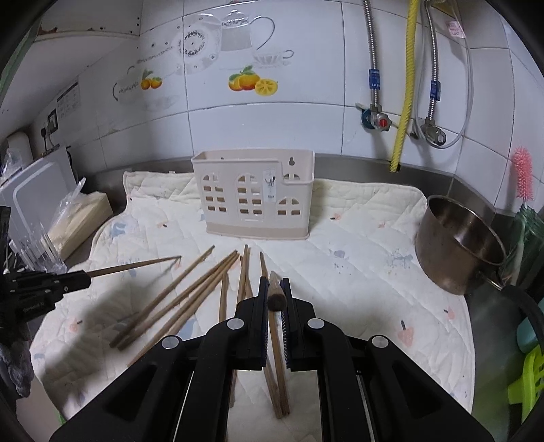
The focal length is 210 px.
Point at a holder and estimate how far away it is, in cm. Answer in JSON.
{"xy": [253, 194], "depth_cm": 32.0}
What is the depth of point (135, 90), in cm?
34.4
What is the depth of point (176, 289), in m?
0.277
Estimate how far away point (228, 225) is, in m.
0.365
